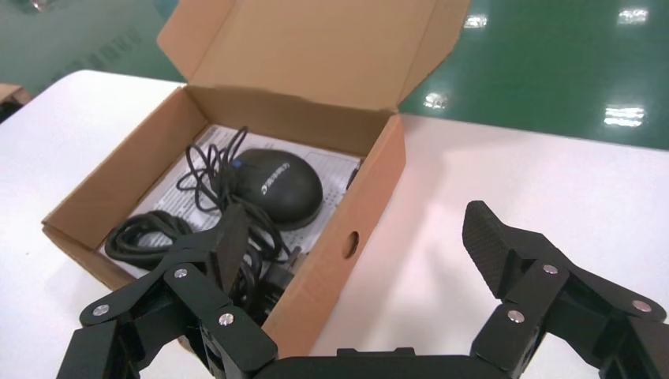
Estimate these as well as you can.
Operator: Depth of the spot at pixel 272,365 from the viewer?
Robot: approximately 0.068 m
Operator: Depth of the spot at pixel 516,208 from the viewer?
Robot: approximately 0.251 m
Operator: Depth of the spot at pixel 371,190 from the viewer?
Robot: approximately 0.244 m
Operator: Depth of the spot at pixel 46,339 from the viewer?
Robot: approximately 0.302 m
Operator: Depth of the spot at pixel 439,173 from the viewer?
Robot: approximately 0.286 m
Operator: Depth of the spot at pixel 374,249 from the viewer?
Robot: approximately 0.268 m
